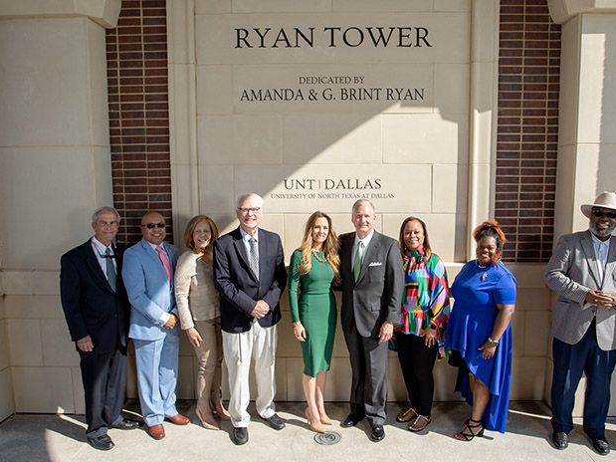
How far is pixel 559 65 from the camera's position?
4.42 metres

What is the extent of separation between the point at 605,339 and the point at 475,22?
288 cm

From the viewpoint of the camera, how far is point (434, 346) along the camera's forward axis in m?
4.05

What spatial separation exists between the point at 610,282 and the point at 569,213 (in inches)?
32.3

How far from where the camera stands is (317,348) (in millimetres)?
4088

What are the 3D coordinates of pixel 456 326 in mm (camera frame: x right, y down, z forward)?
(1186, 759, 3946)

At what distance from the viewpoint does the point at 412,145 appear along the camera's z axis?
459 centimetres

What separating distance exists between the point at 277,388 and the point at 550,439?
2.44 m

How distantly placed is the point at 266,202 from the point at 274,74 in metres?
1.18

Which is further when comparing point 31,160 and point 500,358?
point 31,160

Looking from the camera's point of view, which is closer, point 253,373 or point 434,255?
point 434,255

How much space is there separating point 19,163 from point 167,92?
4.70 ft

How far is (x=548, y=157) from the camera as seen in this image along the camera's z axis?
4501 mm

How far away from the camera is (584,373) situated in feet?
13.6

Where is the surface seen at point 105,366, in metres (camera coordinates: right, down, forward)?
(-1.63, 1.10, 4.18)

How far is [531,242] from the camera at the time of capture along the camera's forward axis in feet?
15.0

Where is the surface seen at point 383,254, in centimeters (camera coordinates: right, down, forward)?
(59, 18, 386)

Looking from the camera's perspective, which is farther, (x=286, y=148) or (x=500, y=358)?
(x=286, y=148)

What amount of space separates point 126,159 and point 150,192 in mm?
373

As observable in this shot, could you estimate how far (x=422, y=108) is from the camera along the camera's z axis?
4.55m

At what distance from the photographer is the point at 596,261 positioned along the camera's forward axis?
3.69 meters
